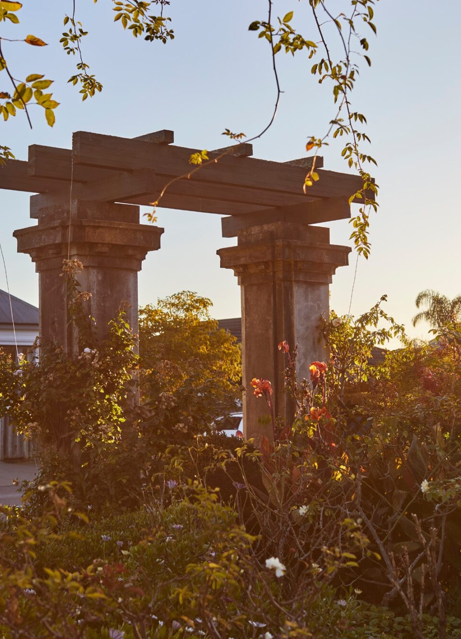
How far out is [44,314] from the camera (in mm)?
8886

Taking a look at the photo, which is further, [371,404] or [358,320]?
[358,320]

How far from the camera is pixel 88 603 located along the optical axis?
285cm

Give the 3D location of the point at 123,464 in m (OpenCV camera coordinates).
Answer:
(-0.98, 1.34, 7.45)

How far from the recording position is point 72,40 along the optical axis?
5528 millimetres

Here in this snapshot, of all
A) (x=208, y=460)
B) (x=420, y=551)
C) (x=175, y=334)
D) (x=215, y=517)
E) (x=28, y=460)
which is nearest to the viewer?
(x=215, y=517)

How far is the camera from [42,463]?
8.28 m

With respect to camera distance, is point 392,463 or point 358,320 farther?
point 358,320

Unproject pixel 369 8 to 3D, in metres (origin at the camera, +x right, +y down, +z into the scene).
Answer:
(0.73, -1.64, 4.25)

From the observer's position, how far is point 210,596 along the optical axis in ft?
8.49

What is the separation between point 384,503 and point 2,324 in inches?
810

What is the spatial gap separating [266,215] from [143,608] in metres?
7.98

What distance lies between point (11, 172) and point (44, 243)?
84 centimetres

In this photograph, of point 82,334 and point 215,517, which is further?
point 82,334

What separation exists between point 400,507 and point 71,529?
2.43 metres

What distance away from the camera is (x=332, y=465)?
17.2 ft

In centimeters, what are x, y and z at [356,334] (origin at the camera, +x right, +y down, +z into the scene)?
(148, 18, 945)

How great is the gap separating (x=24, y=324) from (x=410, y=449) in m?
19.6

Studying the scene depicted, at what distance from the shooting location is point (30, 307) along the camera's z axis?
25.0 m

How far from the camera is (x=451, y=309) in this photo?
38590 mm

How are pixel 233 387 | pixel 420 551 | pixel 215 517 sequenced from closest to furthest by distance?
pixel 215 517 → pixel 420 551 → pixel 233 387

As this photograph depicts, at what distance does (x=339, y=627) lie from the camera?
298 cm

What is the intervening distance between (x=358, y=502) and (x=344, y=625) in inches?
54.6
